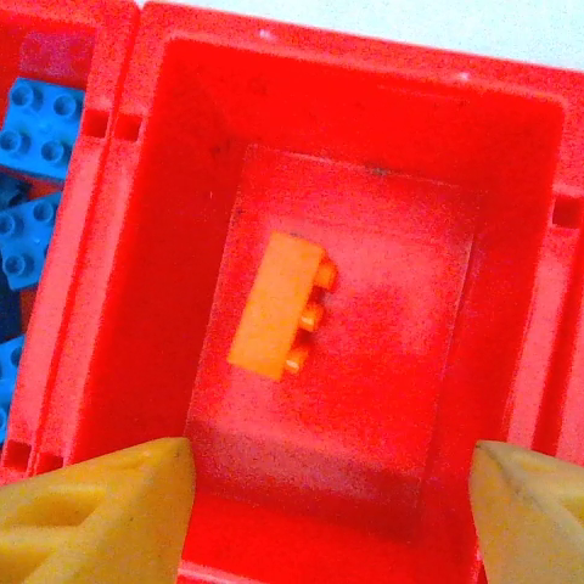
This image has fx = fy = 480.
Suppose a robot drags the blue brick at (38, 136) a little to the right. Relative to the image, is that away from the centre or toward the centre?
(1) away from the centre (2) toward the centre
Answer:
(2)
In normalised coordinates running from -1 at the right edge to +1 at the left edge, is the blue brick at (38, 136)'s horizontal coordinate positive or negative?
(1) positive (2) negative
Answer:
(1)
